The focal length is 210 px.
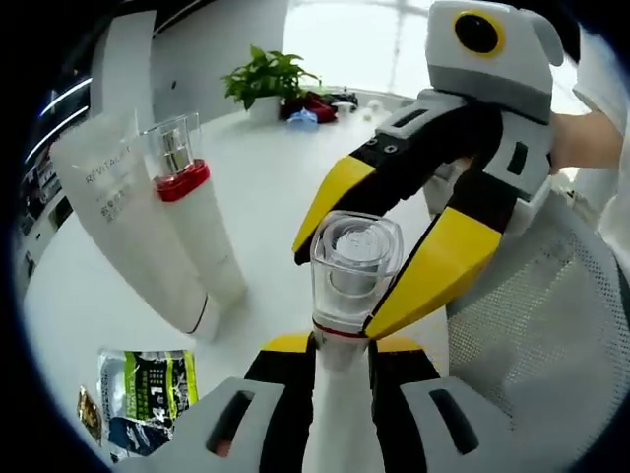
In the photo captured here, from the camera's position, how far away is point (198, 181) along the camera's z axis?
105 millimetres

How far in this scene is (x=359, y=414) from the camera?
0.383ft

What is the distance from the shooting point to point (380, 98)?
158.8cm

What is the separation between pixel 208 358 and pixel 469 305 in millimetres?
256

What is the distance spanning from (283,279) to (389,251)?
16.2 cm

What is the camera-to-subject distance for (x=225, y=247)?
0.148 meters

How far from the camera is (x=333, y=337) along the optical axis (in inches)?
3.19

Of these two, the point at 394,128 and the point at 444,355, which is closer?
the point at 394,128

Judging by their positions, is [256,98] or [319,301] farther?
[256,98]

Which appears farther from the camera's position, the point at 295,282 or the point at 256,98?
the point at 256,98

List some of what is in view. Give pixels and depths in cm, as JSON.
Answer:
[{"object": "plant", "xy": [271, 79], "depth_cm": 56.1}]

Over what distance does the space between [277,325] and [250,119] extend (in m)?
1.045

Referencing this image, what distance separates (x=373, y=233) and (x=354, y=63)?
2.223m

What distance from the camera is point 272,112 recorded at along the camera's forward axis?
74.0 centimetres

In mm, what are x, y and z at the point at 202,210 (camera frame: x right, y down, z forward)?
(-86, -21, 114)

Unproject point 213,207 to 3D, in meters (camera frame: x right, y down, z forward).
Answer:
(-0.084, -0.024, 0.124)

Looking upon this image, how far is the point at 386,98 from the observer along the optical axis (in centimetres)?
158.3

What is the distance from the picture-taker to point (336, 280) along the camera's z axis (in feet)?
0.221
